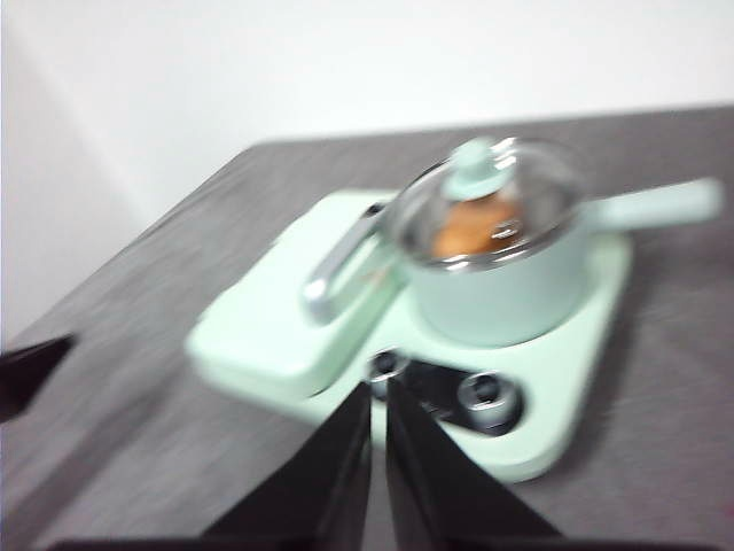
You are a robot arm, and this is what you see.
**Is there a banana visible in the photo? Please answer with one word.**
No

**how far away is the spot at (473, 230) from pixel (596, 40)
(in inches) No need to be exact. Reply in plain English.**
That's roughly 17 in.

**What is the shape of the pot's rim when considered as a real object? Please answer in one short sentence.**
The rim of the pot is circular.

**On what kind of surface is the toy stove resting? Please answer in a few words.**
A dark grey surface

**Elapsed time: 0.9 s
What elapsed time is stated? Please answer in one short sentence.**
The stated elapsed time is 0.9 s.

